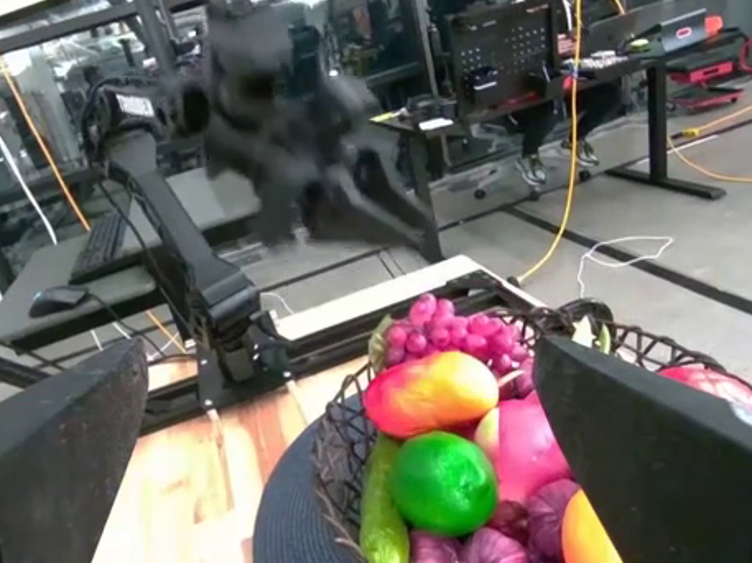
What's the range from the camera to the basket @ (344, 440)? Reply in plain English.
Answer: Looking through the camera, the basket @ (344, 440) is about 0.461 m away.
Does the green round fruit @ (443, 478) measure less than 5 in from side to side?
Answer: yes
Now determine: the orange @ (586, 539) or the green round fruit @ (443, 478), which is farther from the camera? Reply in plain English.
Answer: Between the green round fruit @ (443, 478) and the orange @ (586, 539), the one that lies farther from the camera is the green round fruit.
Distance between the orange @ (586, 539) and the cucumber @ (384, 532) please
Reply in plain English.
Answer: A straight line from the orange @ (586, 539) to the cucumber @ (384, 532) would be 0.127 m long.
